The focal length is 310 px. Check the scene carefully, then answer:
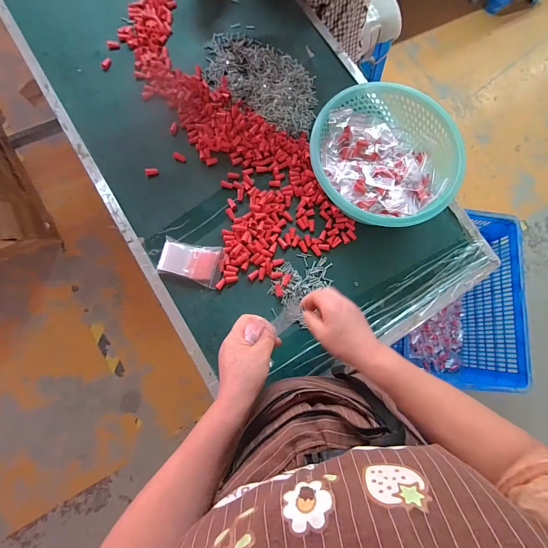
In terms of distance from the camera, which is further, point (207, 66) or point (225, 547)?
point (207, 66)

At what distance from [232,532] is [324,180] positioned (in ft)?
1.565

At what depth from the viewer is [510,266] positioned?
42.15 inches

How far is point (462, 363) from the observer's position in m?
1.258

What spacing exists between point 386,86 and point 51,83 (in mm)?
668

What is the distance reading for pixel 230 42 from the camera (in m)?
0.699

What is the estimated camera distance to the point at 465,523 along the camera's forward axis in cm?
18.0

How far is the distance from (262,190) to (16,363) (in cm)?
131.1

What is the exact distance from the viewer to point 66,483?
1255mm

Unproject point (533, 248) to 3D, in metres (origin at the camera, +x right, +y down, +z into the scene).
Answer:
(1.256, -0.125, 1.421)

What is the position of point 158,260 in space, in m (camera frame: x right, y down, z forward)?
(-0.210, -0.026, 0.602)

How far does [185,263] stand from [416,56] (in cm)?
174.4

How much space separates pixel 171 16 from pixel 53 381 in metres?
1.324

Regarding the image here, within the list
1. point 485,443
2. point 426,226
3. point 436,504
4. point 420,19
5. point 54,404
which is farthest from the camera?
point 420,19

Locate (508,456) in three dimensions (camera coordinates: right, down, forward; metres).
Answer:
(0.227, 0.176, 0.288)

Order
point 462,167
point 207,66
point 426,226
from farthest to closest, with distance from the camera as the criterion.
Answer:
1. point 207,66
2. point 426,226
3. point 462,167

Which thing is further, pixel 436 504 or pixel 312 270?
pixel 312 270

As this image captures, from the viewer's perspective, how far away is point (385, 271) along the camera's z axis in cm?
60.1

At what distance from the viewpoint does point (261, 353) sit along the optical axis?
409 millimetres

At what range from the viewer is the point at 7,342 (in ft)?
4.370

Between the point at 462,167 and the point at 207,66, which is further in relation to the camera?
the point at 207,66

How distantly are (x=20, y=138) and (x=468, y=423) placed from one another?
1.765 meters

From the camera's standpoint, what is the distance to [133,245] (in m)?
0.604
